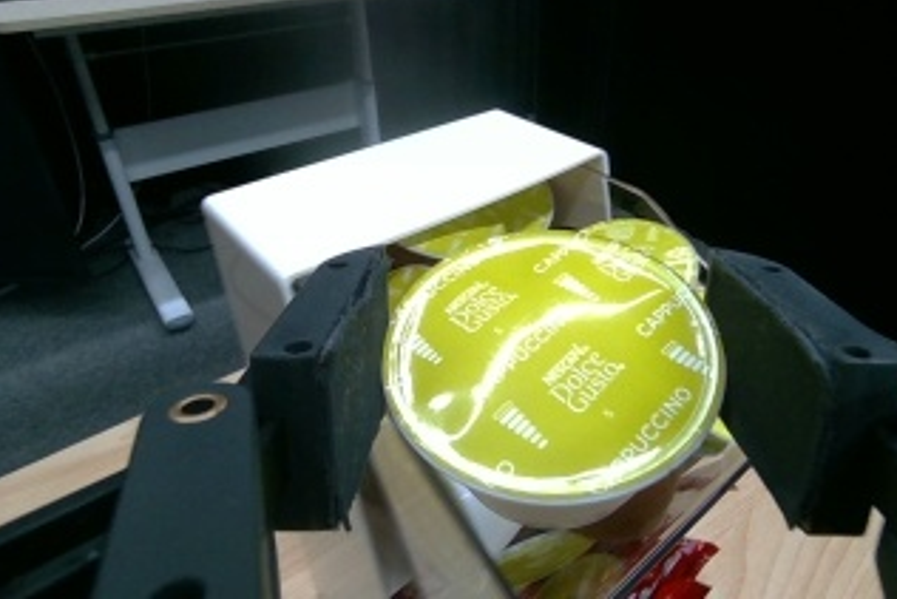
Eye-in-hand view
Quick check: width of the round yellow-green foil-lidded coffee capsule @ (x=554, y=353)? Answer in a sentence. -> Edge to edge, the round yellow-green foil-lidded coffee capsule @ (x=554, y=353) spans 4.6 cm.
